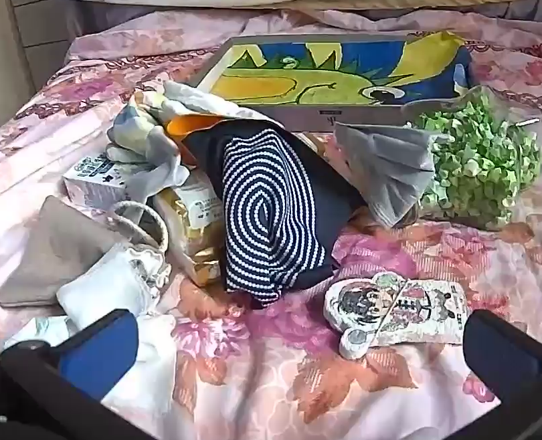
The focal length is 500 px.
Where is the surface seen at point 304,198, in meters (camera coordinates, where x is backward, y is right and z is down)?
(-0.397, 0.026, -0.017)

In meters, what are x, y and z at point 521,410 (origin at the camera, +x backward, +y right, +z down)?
(-0.066, 0.038, 0.030)

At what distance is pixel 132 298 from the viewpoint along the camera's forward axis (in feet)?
1.220

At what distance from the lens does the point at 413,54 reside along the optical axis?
78.8 cm

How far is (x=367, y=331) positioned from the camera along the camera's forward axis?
0.358 m

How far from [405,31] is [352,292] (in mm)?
573

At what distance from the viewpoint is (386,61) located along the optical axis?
0.798 meters

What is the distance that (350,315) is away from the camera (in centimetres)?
36.8

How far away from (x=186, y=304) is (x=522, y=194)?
1.185 ft

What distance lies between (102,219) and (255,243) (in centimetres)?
18.5

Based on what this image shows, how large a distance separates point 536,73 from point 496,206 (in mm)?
429

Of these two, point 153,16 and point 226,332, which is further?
point 153,16

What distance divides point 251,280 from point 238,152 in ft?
0.322

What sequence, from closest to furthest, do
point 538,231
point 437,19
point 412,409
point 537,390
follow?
1. point 537,390
2. point 412,409
3. point 538,231
4. point 437,19

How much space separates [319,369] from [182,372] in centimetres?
9.9

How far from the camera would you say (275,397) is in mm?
334

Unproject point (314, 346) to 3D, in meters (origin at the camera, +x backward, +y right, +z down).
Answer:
(-0.364, 0.032, 0.095)

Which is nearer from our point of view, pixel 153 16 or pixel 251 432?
pixel 251 432

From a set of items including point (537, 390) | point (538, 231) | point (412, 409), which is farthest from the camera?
point (538, 231)

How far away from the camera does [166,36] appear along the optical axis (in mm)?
831

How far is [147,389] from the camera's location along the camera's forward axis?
1.086ft

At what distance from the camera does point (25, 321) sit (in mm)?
396
